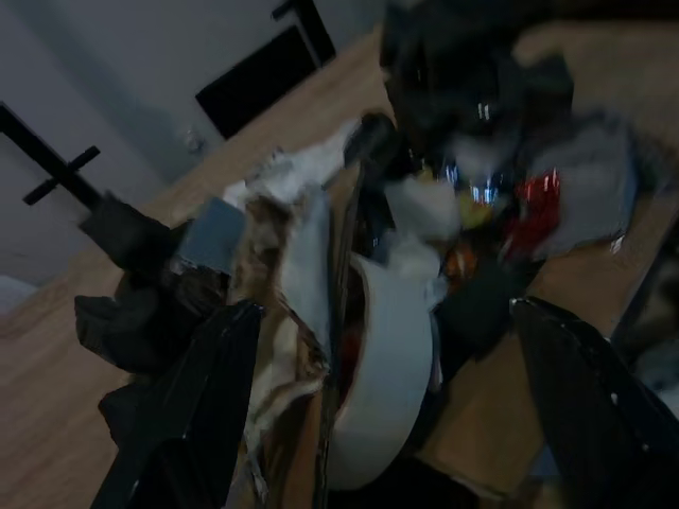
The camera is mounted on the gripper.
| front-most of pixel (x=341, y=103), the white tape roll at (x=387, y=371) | the white tape roll at (x=387, y=371) |
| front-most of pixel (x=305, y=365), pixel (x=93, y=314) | pixel (x=305, y=365) |
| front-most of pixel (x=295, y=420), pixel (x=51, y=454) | pixel (x=295, y=420) |
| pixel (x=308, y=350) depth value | 126 millimeters |
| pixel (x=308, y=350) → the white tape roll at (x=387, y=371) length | 24 millimeters |
